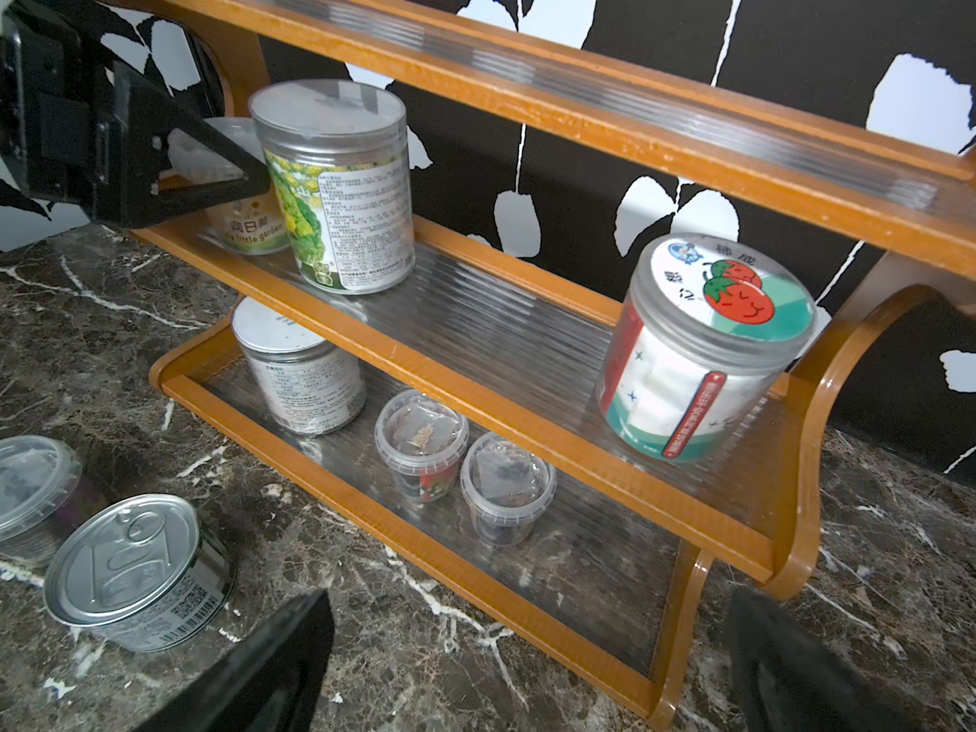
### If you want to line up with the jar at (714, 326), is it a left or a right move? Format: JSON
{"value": "right"}

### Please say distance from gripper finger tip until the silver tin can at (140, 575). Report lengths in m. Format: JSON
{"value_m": 0.282}

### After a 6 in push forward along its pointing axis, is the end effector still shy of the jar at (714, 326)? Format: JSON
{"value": false}

